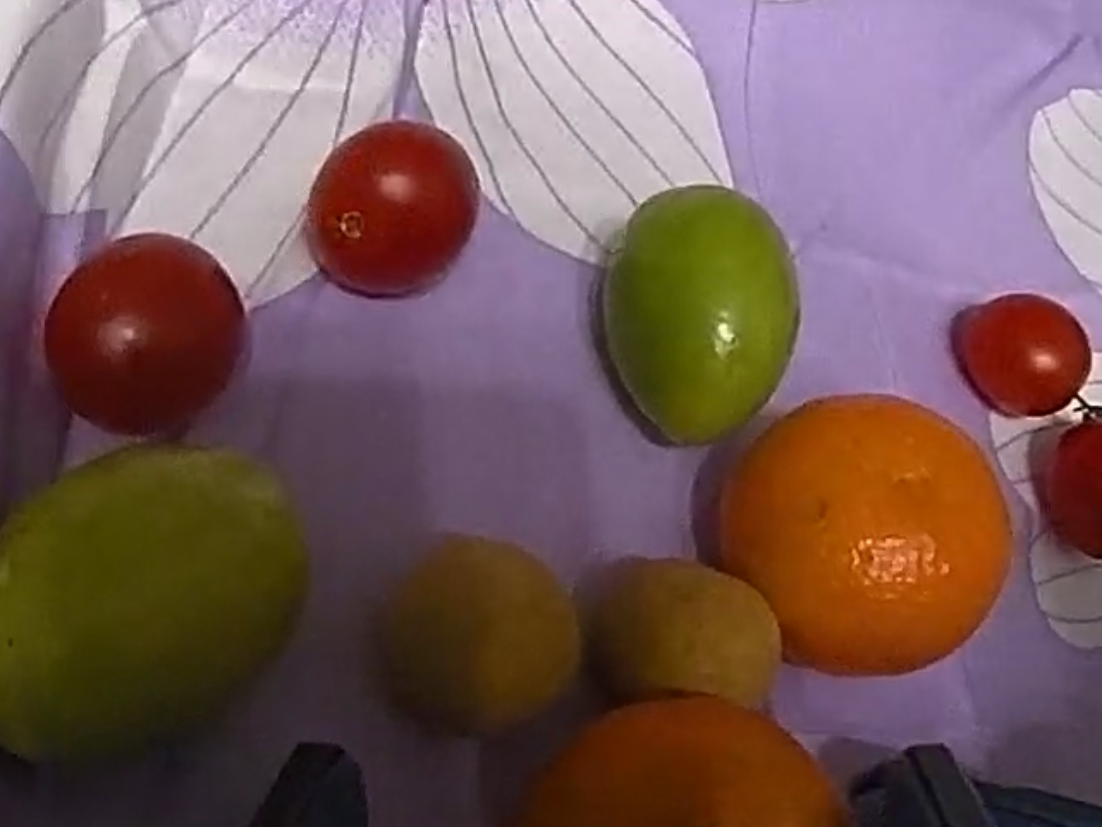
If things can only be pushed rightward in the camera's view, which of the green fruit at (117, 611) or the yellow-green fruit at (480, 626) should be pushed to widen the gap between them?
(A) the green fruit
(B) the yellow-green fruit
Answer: (B) the yellow-green fruit
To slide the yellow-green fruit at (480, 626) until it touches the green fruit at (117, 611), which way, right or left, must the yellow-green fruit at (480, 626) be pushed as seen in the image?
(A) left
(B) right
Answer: (A) left
